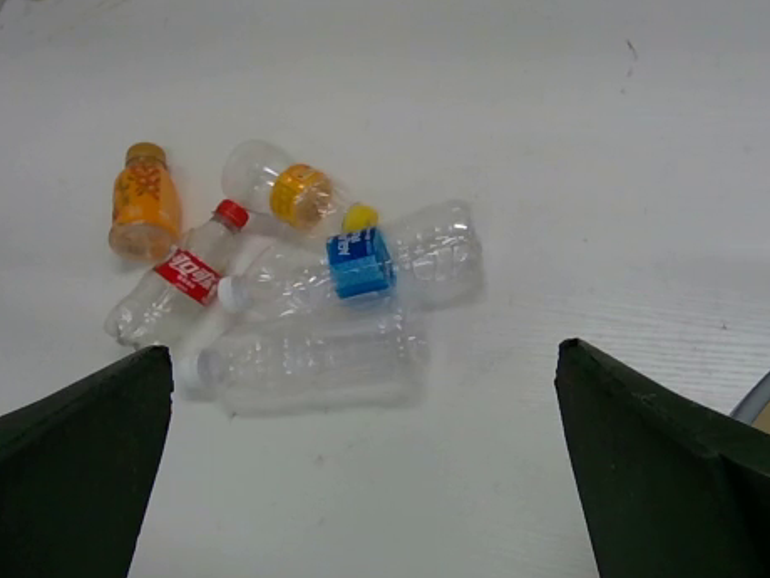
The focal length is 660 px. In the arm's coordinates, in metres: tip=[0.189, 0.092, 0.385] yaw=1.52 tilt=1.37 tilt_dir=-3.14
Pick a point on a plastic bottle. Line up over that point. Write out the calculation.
Plastic bottle: at (337, 359)
Where the gripper would land: (517, 538)
Offset right in the image: about -0.134 m
Offset up in the image: about 0.143 m
Image right, in the arm's axes = (cos(yaw), sin(yaw)) = (cos(1.52), sin(1.52)) = (0.051, 0.999)
Image up, in the arm's axes = (-sin(yaw), cos(yaw)) = (-0.999, 0.051)
Move = offset right * image right + offset up * image up = -0.134 * (0.051, 0.999) + 0.143 * (-0.999, 0.051) = (-0.150, -0.127) m
New position = tip + move = (0.189, 0.092) + (-0.150, -0.127) = (0.039, -0.035) m
Distance to move = sqrt((-0.150)^2 + (-0.127)^2) = 0.197 m
Lined up already (within 0.02 m)? 0.197 >= 0.02, so no
